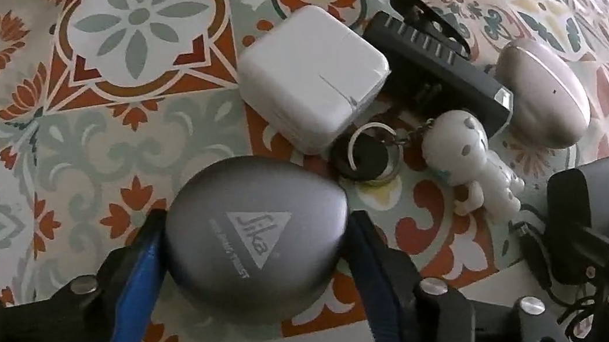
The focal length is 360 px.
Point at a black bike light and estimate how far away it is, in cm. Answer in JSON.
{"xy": [437, 65], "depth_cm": 12.6}
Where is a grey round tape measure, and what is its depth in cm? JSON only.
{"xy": [257, 247], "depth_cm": 9.6}
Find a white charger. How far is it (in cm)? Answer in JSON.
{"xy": [312, 76], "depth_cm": 12.0}
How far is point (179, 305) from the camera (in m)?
0.112
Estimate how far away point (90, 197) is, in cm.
12.7
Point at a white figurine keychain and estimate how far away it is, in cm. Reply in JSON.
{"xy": [466, 163], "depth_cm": 11.4}
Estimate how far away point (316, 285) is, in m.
0.097
